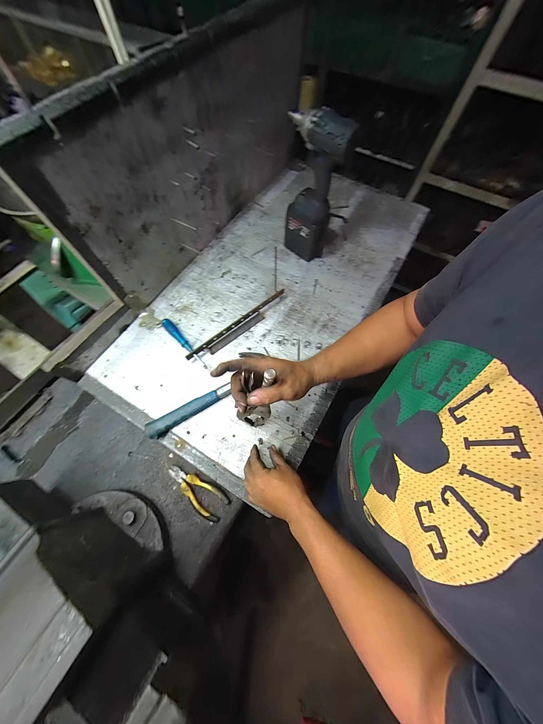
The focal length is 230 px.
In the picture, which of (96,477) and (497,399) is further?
(96,477)

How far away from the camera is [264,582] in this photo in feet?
3.58

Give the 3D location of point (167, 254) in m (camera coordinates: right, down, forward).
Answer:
(-0.292, -0.301, 0.655)

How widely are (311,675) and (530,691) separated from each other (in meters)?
1.46

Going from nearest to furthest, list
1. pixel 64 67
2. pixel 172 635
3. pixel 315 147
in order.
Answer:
pixel 172 635
pixel 315 147
pixel 64 67

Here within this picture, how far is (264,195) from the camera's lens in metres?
0.92

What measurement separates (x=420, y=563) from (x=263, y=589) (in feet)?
4.06

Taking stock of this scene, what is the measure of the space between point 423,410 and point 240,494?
0.43 m

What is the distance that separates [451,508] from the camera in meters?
0.20

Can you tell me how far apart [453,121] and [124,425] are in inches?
73.97

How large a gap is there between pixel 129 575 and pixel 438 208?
2007 mm

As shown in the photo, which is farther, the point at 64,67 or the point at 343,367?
the point at 64,67

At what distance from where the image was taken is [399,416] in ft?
0.94

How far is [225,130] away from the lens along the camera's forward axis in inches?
22.68

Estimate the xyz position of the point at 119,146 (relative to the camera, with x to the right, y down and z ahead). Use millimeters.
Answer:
(-266, -378, 410)

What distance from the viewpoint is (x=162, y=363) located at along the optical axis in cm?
61.6

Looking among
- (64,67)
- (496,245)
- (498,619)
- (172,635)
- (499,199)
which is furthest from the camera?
(499,199)

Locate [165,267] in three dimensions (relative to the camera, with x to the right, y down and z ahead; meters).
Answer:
(-0.304, -0.272, 0.676)

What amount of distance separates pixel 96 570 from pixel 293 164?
1.34m

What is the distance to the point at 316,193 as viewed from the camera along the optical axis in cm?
62.9

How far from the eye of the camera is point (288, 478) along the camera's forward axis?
0.44 m

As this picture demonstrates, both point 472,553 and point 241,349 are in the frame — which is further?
point 241,349

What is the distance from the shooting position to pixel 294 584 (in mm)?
1125
